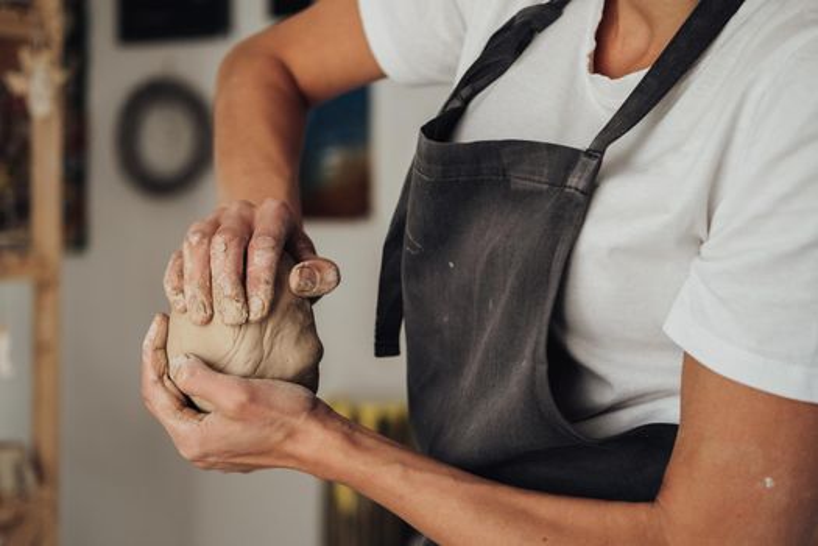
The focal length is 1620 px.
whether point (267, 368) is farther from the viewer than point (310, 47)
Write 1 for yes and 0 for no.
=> 0
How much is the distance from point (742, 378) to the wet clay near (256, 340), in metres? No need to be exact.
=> 0.4
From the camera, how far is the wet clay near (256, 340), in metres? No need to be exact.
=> 1.3
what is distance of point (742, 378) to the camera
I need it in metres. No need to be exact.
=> 1.2
